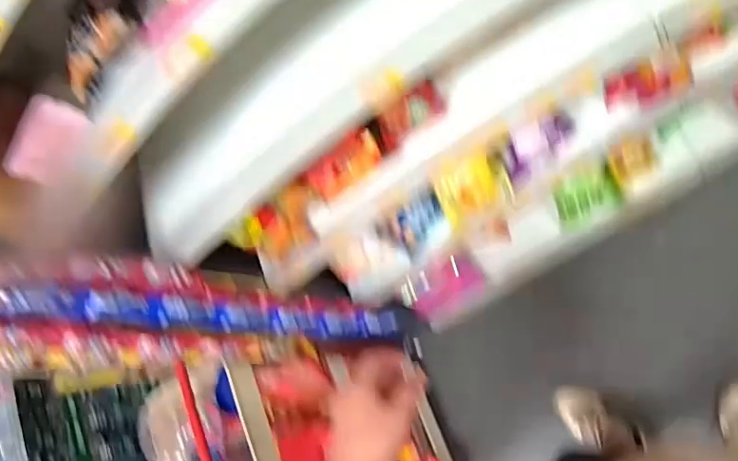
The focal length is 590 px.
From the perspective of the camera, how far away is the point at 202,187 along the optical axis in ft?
2.543

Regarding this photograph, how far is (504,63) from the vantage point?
83.4 centimetres

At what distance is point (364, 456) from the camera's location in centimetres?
47.3

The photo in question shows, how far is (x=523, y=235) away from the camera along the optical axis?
1.359 meters

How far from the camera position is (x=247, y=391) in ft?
3.117

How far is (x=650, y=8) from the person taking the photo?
0.741 m

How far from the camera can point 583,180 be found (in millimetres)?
1201
